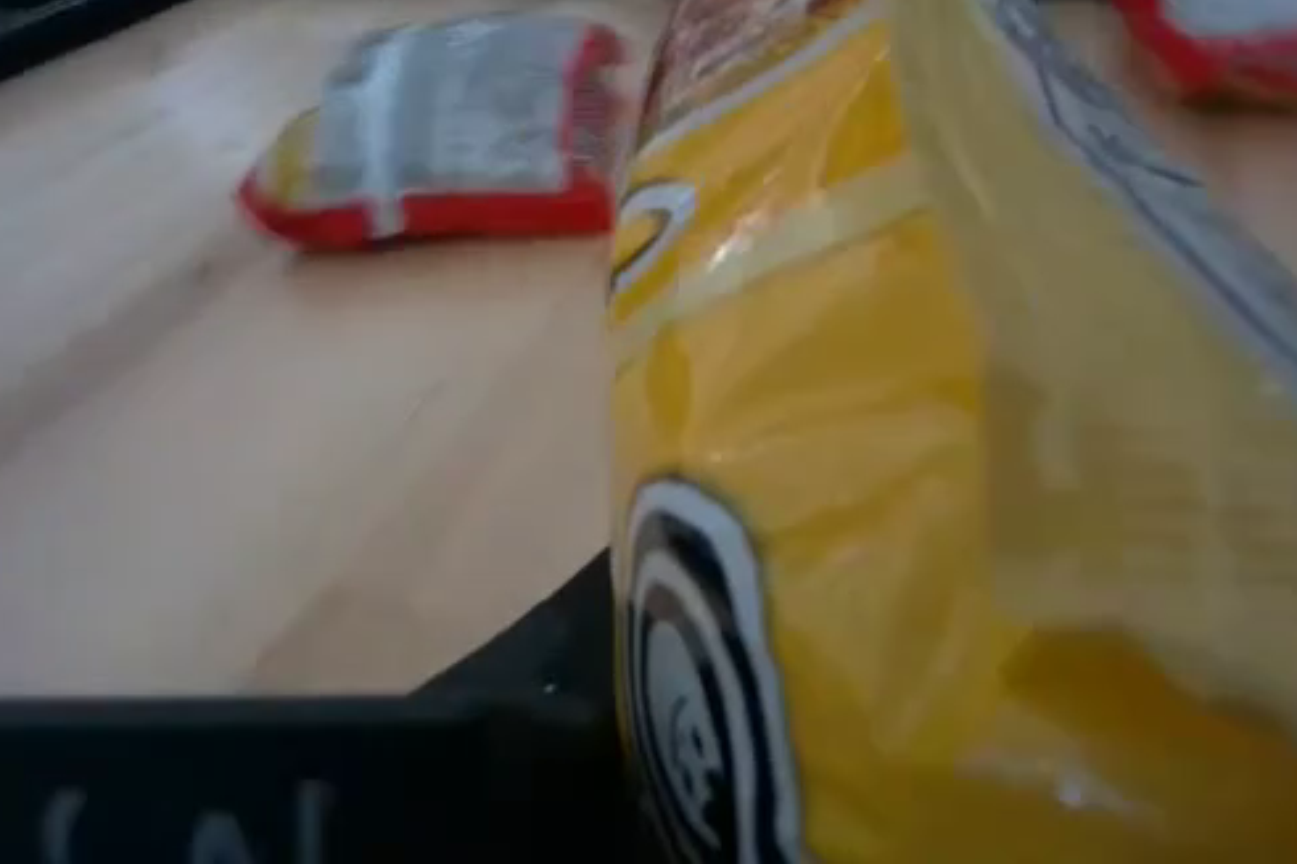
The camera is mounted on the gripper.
How wide do my fingers need to spread to hold the packet at <453, 146>? (Unit: centimeters) Roughly is fine. Don't use digits.
=> Twelve centimetres
What's the camera's distance to the packet at <453, 146>? (Unit: centimeters) Roughly is fine. Don't use digits.
=> Twenty-eight centimetres
